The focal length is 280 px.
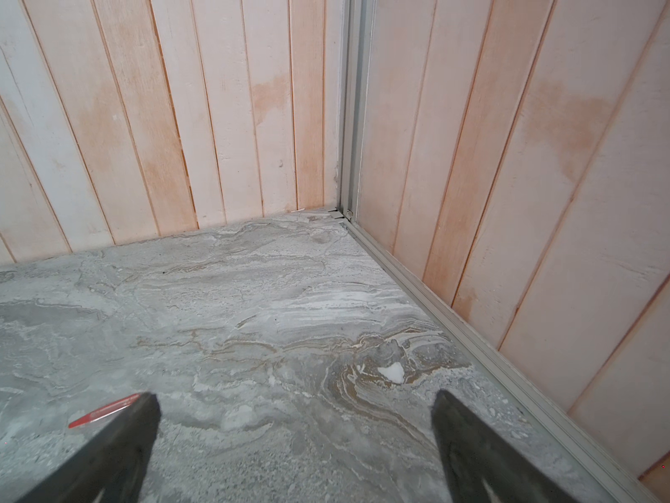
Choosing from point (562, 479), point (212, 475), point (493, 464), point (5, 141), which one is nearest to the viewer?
point (493, 464)

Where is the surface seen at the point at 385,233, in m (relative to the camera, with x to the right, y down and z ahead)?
(0.073, -0.026, 0.440)

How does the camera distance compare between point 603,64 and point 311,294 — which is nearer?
point 603,64

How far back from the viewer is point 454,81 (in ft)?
0.947

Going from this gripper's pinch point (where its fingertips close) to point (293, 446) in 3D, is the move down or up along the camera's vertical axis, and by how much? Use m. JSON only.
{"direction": "down", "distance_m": 0.075}

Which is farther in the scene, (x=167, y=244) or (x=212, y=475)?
(x=167, y=244)

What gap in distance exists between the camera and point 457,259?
1.092 ft

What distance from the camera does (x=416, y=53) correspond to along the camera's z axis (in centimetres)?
32.3

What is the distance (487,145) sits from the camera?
274 millimetres

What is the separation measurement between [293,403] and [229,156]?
0.360m

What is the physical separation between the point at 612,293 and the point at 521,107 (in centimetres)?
14.1

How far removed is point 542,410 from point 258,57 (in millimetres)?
487

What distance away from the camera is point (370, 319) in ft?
0.968

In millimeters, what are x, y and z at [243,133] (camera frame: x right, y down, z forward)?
(-146, -174, 426)

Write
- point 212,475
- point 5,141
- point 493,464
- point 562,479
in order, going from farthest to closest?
point 5,141, point 562,479, point 212,475, point 493,464

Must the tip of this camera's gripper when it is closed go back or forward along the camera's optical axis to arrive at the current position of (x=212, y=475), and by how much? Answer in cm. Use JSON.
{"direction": "forward", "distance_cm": 7.9}

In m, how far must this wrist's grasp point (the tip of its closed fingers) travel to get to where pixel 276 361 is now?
0.163

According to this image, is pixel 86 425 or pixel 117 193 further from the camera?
pixel 117 193

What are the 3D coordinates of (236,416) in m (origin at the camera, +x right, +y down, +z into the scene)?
(-0.075, 0.116, 0.205)

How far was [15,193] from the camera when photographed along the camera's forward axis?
343 millimetres

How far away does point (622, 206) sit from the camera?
0.207m

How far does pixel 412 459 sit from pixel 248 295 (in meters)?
0.211

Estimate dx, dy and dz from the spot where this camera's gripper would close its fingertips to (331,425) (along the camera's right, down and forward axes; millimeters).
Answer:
(9, 68, 111)

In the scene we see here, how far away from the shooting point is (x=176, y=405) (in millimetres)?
207

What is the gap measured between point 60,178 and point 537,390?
61.6 cm

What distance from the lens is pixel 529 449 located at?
8.11 inches

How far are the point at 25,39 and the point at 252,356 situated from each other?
0.449 meters
